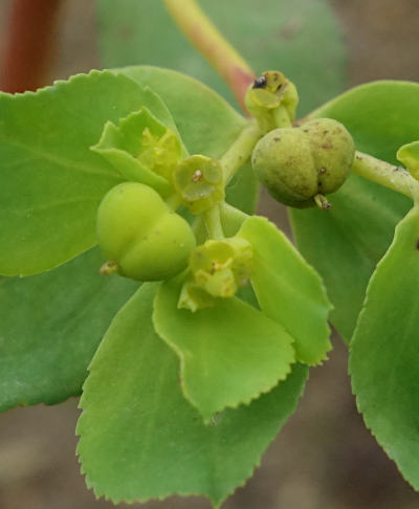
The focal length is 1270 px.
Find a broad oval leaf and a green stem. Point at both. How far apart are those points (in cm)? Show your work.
Broad oval leaf: pixel (359, 198), depth ≈ 5.2 cm
Green stem: pixel (240, 150), depth ≈ 4.8 cm
Offset across the image ≈ 0.5 cm
Depth offset = 5.2 - 4.8 = 0.4 cm
Distance = sqrt(offset across the image^2 + depth offset^2) = sqrt(0.5^2 + 0.4^2) = 0.6 cm
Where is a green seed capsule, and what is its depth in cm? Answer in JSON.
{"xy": [304, 161], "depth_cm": 4.3}
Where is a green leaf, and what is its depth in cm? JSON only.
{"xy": [202, 124], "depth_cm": 5.2}
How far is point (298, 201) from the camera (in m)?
0.044
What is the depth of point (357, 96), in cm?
5.2
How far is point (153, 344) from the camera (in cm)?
4.7
